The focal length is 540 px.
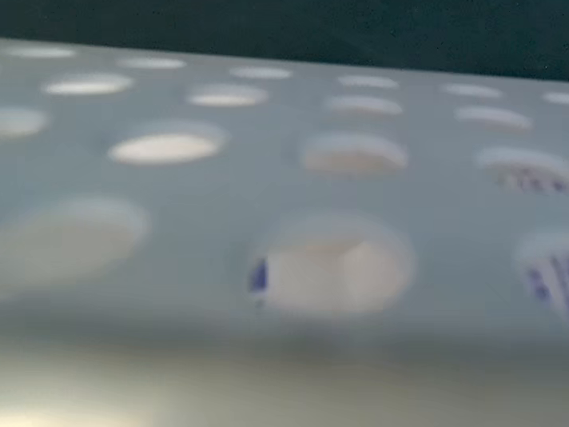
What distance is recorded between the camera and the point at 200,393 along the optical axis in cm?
5.9

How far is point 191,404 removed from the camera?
0.195 feet

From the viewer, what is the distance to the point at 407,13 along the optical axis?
9.1 centimetres

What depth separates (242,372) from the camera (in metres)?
0.06

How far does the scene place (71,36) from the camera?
103 millimetres

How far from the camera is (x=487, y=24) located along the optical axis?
0.295 feet

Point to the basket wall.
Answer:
(389,158)

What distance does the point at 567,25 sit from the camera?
0.09m
